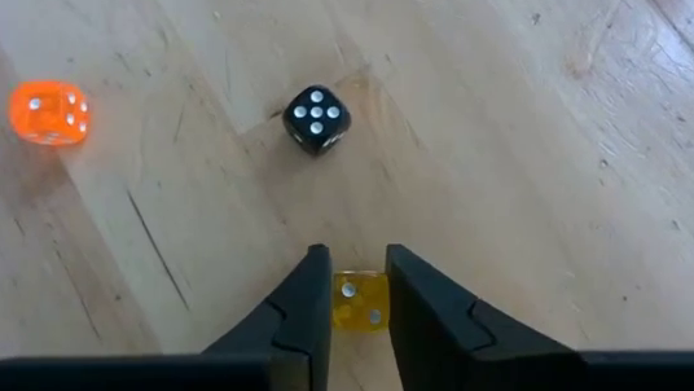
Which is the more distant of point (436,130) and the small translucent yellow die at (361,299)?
Point (436,130).
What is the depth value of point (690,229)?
124 millimeters.
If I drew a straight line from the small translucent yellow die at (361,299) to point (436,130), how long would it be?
54 millimeters.
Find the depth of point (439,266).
117 millimeters.
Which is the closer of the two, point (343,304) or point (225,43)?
Point (343,304).
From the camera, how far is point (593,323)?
117 millimeters.
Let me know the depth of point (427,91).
126 millimeters.
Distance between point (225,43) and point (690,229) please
145 millimeters.
